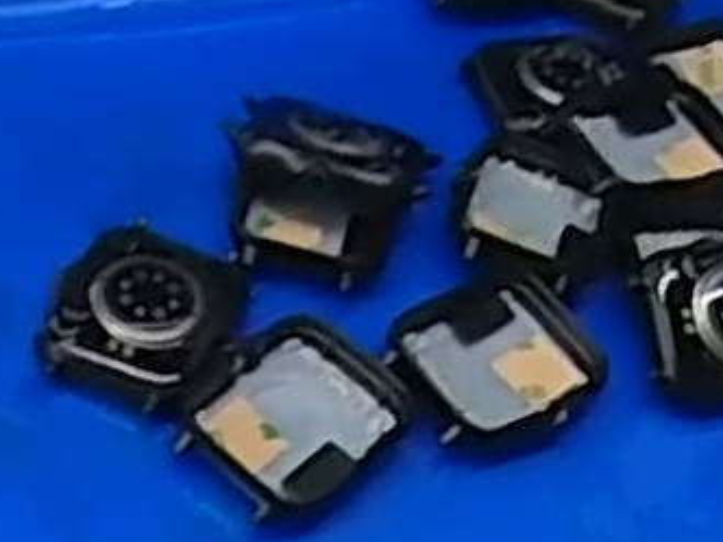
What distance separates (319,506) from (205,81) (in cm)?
13.4

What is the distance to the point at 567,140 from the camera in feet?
1.28

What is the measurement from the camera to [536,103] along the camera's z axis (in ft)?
1.32

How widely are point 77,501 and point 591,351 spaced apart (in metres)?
0.12

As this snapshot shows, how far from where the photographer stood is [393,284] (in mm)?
355

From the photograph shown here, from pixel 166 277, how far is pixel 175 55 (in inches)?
3.67

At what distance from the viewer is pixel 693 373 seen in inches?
13.99

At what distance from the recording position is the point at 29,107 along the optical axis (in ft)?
1.29

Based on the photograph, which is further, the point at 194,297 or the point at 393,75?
the point at 393,75

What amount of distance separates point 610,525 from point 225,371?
87 millimetres

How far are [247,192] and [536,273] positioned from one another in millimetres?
68

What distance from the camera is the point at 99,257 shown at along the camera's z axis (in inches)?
13.42

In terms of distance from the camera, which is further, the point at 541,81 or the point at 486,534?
the point at 541,81

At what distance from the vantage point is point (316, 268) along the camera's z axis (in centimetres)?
35.4

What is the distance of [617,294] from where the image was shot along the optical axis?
0.37 meters

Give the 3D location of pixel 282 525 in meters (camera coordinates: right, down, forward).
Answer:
(-0.016, 0.050, 0.312)

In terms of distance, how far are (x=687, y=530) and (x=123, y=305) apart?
0.420ft

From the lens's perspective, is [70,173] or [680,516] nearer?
[680,516]

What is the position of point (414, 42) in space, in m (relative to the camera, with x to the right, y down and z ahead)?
(0.014, -0.059, 0.419)

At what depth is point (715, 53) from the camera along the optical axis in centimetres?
43.7

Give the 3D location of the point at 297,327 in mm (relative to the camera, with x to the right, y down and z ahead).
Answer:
(-14, 12, 340)
